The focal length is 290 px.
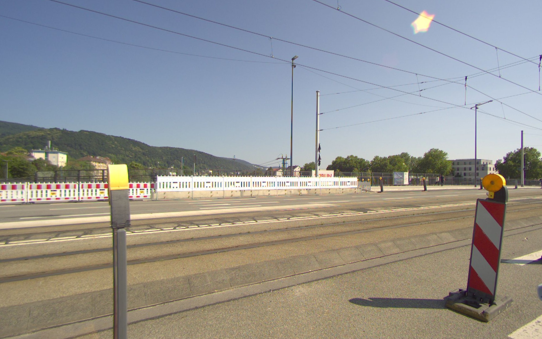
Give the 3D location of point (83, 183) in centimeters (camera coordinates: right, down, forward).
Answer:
(-1063, 79, 1630)

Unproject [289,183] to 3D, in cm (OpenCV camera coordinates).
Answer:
(150, 112, 2299)

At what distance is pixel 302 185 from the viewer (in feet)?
77.4

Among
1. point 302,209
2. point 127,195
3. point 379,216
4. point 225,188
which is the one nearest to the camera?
point 379,216

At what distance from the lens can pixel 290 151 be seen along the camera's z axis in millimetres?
27524

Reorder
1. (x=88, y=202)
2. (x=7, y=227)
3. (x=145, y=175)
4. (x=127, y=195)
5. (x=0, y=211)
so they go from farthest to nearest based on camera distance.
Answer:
1. (x=145, y=175)
2. (x=127, y=195)
3. (x=88, y=202)
4. (x=0, y=211)
5. (x=7, y=227)

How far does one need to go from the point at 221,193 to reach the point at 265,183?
3584mm

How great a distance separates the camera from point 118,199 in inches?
654

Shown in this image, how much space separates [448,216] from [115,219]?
32.2ft

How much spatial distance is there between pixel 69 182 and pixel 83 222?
10.8 m

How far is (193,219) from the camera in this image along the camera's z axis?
26.2 ft

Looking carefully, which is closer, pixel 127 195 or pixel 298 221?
pixel 298 221

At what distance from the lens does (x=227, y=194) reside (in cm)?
1996

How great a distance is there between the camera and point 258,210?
9950mm

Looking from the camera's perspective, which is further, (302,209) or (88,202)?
(88,202)

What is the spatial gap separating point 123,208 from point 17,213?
11.0 ft

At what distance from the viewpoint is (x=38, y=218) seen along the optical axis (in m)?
8.97

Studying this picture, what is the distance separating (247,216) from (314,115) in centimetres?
2216

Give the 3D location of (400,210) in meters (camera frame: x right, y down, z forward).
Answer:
(4.52, 1.36, 9.99)

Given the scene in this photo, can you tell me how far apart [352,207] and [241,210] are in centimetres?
420

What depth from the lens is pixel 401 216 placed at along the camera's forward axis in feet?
27.7

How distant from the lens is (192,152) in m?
22.2

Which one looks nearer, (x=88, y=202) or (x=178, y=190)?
(x=88, y=202)
